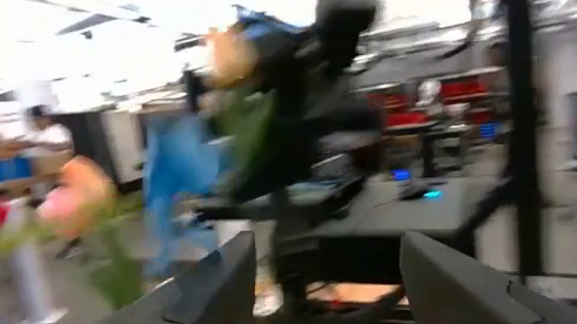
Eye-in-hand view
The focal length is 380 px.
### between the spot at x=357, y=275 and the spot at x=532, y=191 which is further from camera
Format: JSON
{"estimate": "spot at x=357, y=275"}

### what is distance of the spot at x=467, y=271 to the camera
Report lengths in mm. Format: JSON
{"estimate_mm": 76}

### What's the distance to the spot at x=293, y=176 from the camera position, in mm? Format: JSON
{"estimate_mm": 315}

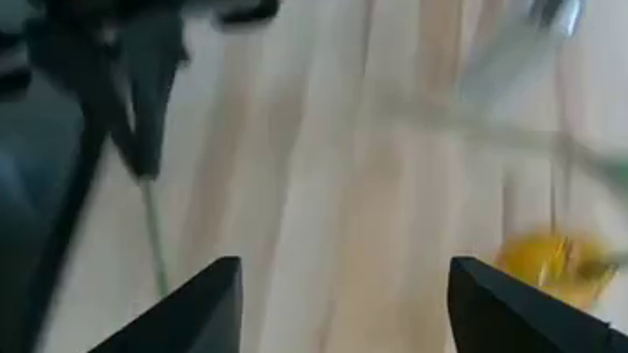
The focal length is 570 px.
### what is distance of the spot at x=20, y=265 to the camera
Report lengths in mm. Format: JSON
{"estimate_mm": 395}

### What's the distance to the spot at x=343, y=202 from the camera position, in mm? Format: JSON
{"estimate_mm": 455}

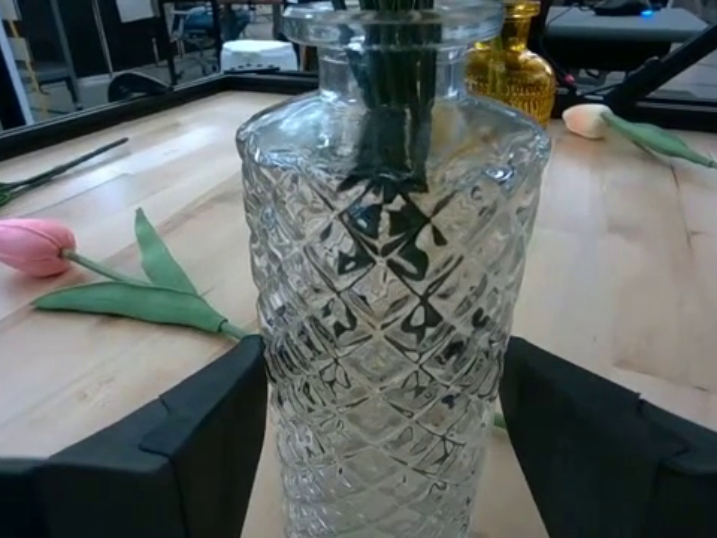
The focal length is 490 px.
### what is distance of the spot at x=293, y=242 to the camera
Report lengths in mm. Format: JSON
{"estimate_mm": 79}

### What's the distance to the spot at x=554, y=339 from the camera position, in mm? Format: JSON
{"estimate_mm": 216}

